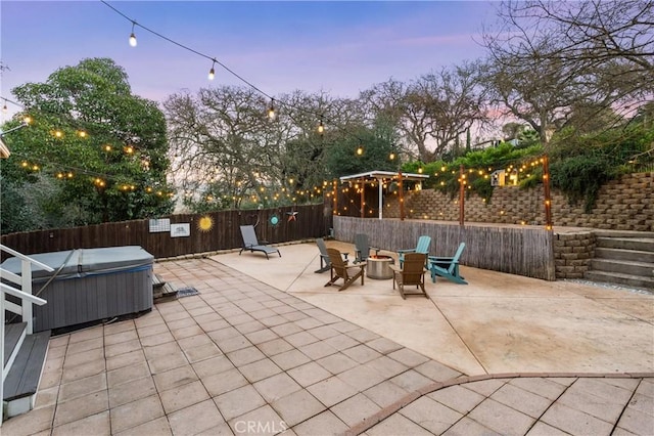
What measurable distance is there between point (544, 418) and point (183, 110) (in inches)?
577

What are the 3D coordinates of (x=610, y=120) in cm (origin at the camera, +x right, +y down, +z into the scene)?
(423, -146, 432)

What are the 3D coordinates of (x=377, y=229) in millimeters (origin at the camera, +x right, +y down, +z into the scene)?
(1789, 416, 10250)

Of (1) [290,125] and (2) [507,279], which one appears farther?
(1) [290,125]

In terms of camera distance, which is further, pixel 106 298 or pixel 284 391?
pixel 106 298

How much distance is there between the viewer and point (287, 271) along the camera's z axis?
23.1 feet

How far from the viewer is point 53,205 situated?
10.3 meters

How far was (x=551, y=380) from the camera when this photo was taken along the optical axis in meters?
2.51

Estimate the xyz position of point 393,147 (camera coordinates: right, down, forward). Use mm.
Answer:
(3458, -3616, 14969)

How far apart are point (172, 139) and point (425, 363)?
13304 millimetres

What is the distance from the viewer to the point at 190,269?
7.48m

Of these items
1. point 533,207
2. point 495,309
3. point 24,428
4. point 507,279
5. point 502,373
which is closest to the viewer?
point 24,428

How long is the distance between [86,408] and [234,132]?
41.5 feet

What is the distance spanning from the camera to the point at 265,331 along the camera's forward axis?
3.61 meters

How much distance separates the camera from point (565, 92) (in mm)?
4102

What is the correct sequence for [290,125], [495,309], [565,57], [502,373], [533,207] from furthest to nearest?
[290,125] > [533,207] > [495,309] > [565,57] > [502,373]

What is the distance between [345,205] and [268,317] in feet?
32.8

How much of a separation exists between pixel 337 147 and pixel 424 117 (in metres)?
8.17

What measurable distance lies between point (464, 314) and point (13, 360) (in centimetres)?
505

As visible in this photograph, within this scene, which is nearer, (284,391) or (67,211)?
(284,391)

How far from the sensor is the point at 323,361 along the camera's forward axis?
2.84 metres

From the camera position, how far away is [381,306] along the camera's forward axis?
4508 mm

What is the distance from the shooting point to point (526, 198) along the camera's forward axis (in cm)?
1020
